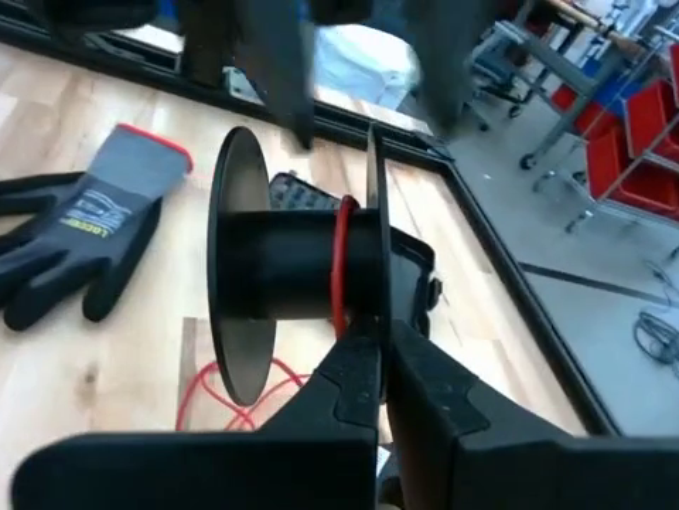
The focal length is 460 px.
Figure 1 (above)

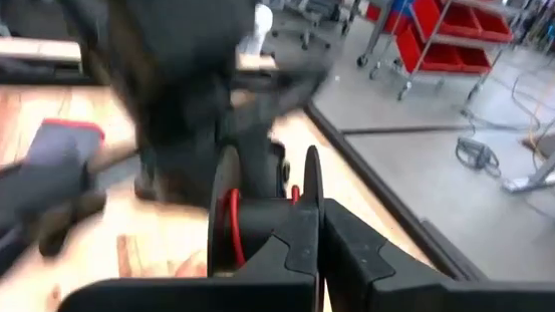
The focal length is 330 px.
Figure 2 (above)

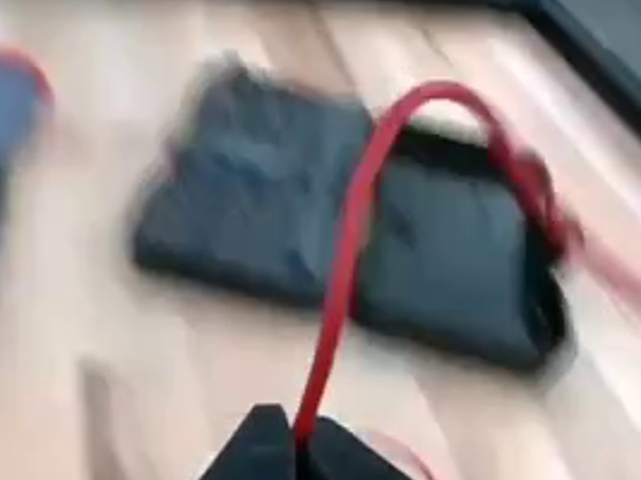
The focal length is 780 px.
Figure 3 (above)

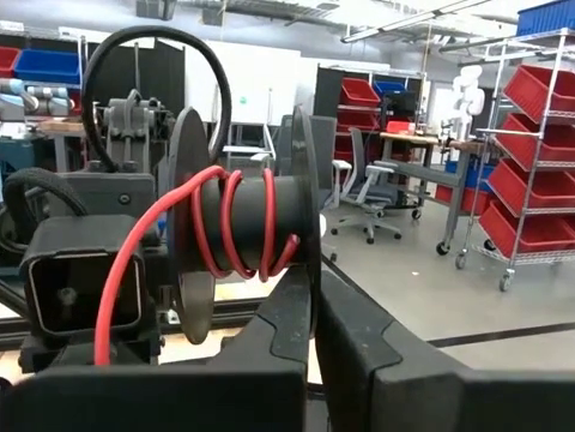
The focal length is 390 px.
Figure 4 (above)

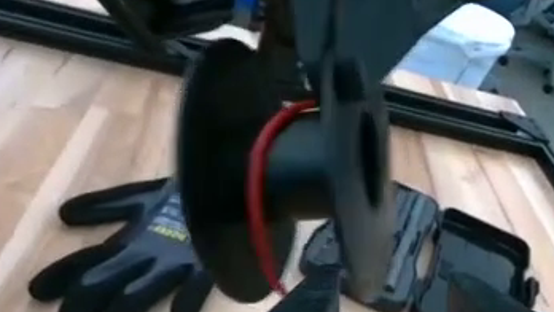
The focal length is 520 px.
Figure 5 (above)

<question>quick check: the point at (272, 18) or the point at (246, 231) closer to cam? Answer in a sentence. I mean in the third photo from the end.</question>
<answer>From the camera's viewpoint, the closer of the point at (272, 18) and the point at (246, 231) is the point at (246, 231).</answer>
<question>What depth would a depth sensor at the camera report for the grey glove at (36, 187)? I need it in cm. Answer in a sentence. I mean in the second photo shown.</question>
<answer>The grey glove at (36, 187) has a depth from the camera of 13.4 cm.</answer>
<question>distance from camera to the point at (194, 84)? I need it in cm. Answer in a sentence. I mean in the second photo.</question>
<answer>The point at (194, 84) sits 15.7 cm from the camera.</answer>
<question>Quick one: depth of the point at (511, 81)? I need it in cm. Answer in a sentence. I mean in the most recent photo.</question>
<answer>The point at (511, 81) is at a depth of 318.6 cm.</answer>
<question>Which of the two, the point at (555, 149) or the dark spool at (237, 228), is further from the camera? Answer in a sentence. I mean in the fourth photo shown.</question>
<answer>Of the point at (555, 149) and the dark spool at (237, 228), the one sitting further away is the point at (555, 149).</answer>
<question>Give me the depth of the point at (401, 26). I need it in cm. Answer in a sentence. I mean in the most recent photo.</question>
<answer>The point at (401, 26) appears at a camera distance of 12.4 cm.</answer>
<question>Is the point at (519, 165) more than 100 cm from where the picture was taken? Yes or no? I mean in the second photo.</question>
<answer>Yes.</answer>
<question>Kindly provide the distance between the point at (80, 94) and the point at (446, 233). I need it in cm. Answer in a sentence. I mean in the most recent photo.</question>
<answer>The real-world distance between the point at (80, 94) and the point at (446, 233) is approximately 37.9 cm.</answer>
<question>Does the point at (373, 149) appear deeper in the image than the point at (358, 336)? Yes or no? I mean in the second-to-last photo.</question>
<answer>Yes.</answer>
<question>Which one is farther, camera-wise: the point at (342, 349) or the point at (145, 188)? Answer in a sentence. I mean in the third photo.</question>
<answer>For the point at (342, 349) versus the point at (145, 188), the deeper object is the point at (145, 188).</answer>
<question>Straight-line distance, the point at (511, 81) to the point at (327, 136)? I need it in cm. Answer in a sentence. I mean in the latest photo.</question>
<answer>The estimated distance from the point at (327, 136) to the point at (511, 81) is 346.3 cm.</answer>
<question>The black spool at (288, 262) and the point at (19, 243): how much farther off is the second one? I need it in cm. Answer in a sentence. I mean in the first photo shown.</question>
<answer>The offset in depth of the point at (19, 243) relative to the black spool at (288, 262) is 16.5 cm.</answer>
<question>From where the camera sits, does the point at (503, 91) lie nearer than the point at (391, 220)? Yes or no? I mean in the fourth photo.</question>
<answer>Yes.</answer>
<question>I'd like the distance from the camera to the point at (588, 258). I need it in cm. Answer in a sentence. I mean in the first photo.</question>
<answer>As far as I can tell, the point at (588, 258) is 269.1 cm from the camera.</answer>
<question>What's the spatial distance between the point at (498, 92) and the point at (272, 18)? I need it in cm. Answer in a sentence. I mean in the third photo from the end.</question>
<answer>The distance from the point at (498, 92) to the point at (272, 18) is 15.6 cm.</answer>
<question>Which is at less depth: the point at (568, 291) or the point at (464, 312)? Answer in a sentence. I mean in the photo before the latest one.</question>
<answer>Of the point at (568, 291) and the point at (464, 312), nearest the camera position is the point at (464, 312).</answer>
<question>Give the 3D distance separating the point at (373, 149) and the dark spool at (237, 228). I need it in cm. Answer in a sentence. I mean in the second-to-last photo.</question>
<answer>As the crow flies, the point at (373, 149) to the dark spool at (237, 228) is 411.2 cm.</answer>
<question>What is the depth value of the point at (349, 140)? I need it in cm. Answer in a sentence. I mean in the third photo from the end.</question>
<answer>The distance between the lens and the point at (349, 140) is 40.1 cm.</answer>
